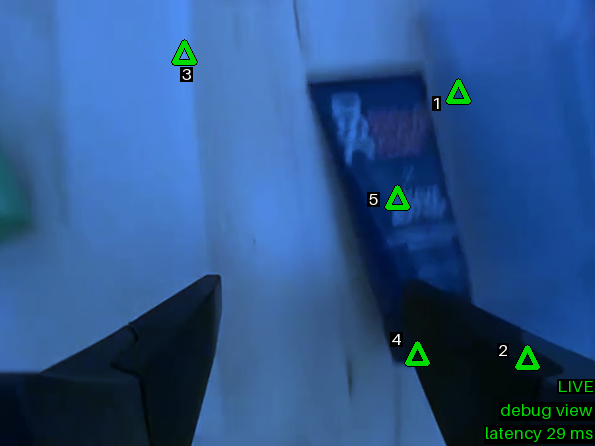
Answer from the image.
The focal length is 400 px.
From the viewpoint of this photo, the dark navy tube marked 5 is 5 in away.
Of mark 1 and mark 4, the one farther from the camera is mark 1.
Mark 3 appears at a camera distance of 5 in.
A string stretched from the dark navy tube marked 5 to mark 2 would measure 3 in.
